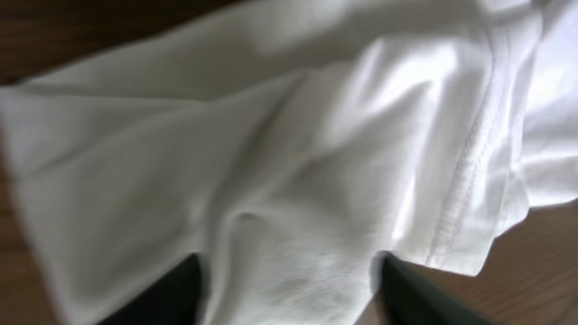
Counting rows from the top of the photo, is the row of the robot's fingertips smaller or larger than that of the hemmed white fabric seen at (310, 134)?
larger

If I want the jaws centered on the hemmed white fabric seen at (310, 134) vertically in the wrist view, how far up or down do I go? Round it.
up by 1 inch

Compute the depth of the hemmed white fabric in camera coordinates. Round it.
roughly 5 inches

